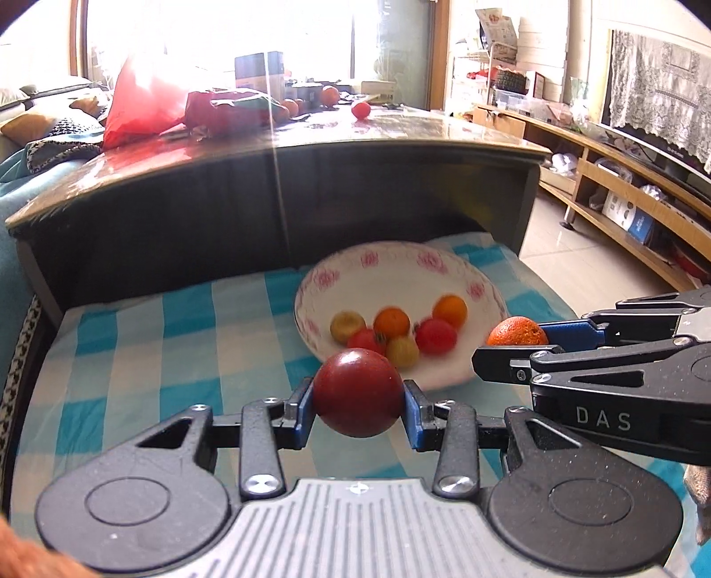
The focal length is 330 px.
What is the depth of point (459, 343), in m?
0.265
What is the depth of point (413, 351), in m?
0.239
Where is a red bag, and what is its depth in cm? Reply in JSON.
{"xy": [142, 102], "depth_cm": 40.5}
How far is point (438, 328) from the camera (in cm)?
24.8
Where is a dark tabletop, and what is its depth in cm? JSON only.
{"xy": [400, 134], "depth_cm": 29.4}
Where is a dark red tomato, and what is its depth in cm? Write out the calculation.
Pixel: (358, 392)
Edges: (326, 361), (391, 426)
Apparent size = sqrt((391 - 326)**2 + (426 - 361)**2) = 92 px
Physical size ~ 3.7 cm
Depth = focal length * physical size / apparent size = 330 * 3.7 / 92 = 13.3 cm
